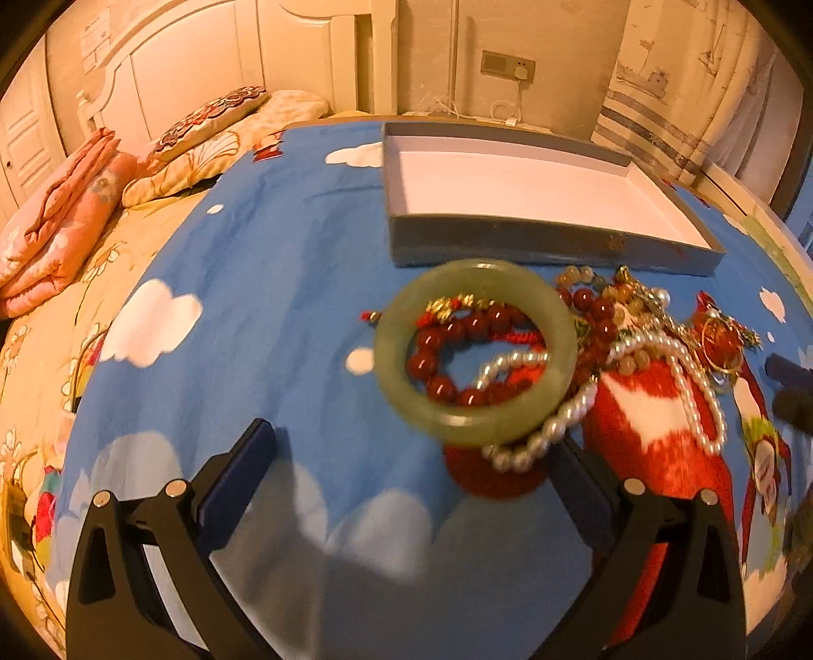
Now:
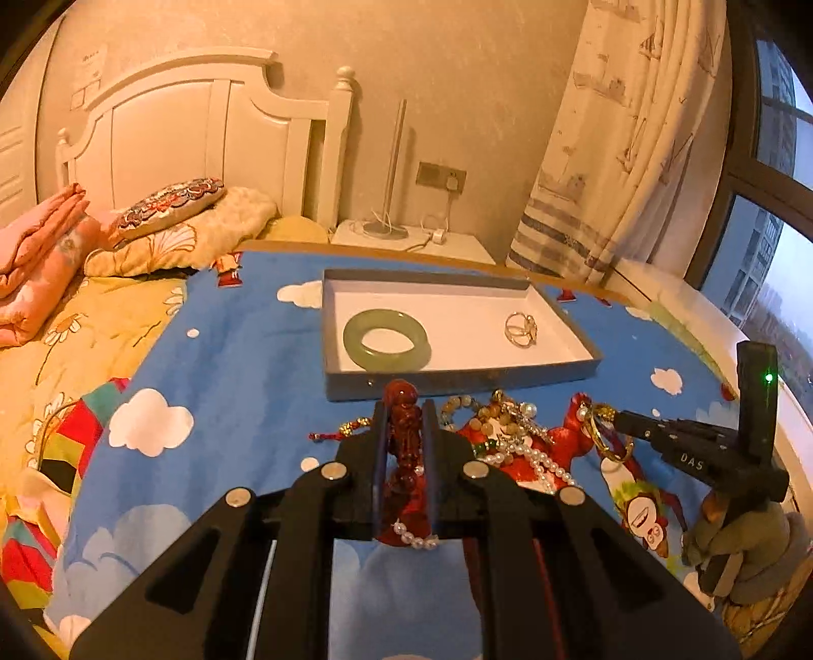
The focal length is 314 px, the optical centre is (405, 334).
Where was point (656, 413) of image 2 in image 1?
[771, 338]
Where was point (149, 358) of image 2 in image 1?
[162, 249]
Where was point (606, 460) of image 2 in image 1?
[739, 382]
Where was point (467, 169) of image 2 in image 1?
[536, 59]
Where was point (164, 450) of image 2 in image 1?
[160, 355]
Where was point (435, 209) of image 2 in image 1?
[505, 99]
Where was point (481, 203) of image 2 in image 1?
[555, 95]
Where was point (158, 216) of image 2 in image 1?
[194, 129]
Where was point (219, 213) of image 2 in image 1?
[263, 115]
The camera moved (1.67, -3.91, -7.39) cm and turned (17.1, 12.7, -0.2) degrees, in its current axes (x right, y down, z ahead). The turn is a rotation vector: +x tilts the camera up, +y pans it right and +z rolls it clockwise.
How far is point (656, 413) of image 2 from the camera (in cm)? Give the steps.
Match in image 1: (771, 338)
Lens distortion: too large to triangulate
Depth by eye ≈ 28.3 cm
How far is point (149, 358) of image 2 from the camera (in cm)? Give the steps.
Match in image 1: (162, 249)
Lens distortion: too large to triangulate
Depth by eye ≈ 22.1 cm
